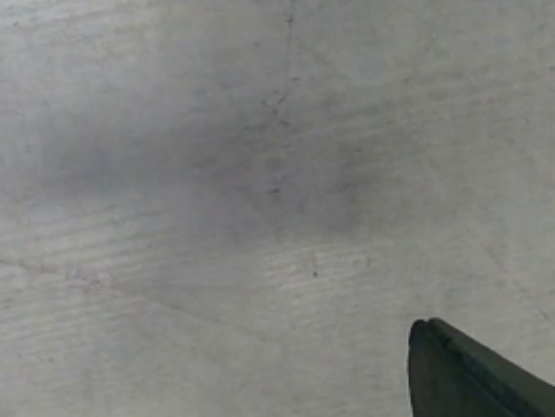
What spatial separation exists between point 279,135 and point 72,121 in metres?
0.055

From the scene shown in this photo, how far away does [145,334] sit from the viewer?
22.6cm

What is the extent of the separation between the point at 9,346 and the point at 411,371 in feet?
0.415

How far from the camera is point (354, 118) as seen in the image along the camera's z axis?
0.700ft

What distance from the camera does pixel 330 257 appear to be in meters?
0.223

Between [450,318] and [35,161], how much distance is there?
124 mm

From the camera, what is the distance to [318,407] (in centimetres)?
23.7

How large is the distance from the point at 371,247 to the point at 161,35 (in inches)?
3.15

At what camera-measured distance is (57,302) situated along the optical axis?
221mm

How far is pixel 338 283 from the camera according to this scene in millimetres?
226

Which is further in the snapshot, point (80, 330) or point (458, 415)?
point (80, 330)

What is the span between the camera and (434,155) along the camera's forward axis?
0.217 meters

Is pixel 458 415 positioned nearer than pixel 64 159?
Yes

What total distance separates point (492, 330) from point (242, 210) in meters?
0.081

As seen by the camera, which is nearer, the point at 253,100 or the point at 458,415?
the point at 458,415

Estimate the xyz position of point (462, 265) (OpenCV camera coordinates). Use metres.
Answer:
(0.051, 0.016, 0.227)

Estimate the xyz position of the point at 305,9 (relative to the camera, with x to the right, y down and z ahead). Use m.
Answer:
(0.007, -0.050, 0.204)

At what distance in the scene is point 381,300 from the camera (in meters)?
0.228

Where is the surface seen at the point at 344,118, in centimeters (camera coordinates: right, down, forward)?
(1.7, -2.3, 21.3)

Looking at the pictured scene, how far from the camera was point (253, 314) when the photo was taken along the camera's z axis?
0.227 meters
